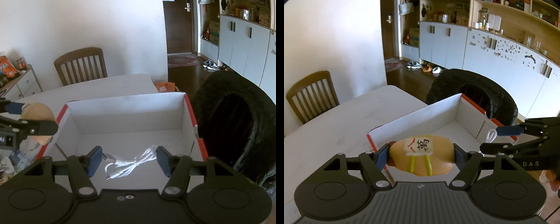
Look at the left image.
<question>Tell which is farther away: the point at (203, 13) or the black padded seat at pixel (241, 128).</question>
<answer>point at (203, 13)</answer>
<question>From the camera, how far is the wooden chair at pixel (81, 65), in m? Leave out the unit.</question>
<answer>1.211</answer>
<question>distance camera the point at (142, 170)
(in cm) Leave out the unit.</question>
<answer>28.6</answer>
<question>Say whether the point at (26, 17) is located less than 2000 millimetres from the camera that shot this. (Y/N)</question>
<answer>Y</answer>
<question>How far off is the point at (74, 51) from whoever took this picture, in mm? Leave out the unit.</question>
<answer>1078</answer>
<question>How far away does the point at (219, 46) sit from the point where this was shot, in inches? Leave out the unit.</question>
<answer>79.1</answer>
